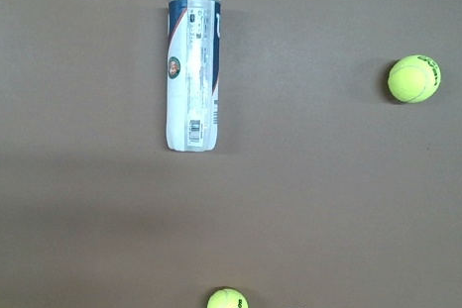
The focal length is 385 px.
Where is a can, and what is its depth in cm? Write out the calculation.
Location: (193, 73)
Edges: (165, 72), (219, 73)
Apparent size = sqrt((219 - 165)^2 + (73 - 72)^2) = 54 px
Real size: about 7.6 cm
Distance from the camera = focal length * real size / apparent size = 385 * 7.6 / 54 = 54.2 cm
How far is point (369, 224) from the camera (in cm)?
63.2
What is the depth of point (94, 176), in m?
0.62
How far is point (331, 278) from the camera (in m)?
0.65
